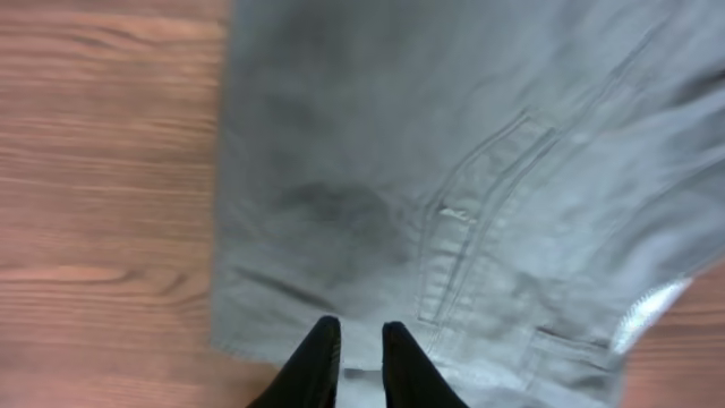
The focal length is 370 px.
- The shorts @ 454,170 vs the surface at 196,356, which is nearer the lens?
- The shorts @ 454,170.
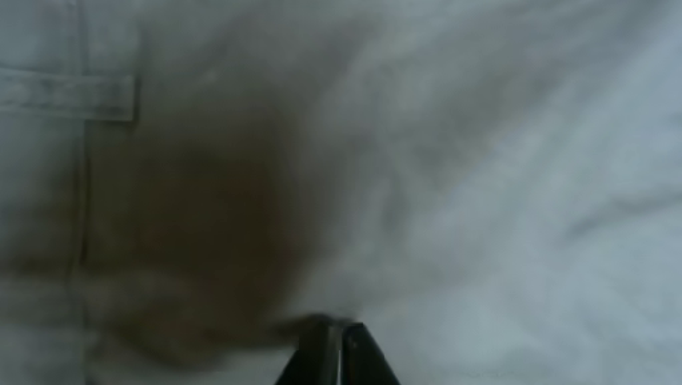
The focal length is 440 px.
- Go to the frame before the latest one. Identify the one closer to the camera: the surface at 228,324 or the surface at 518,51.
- It looks like the surface at 518,51 is nearer.
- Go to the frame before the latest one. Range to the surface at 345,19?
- Around 17.7 cm.
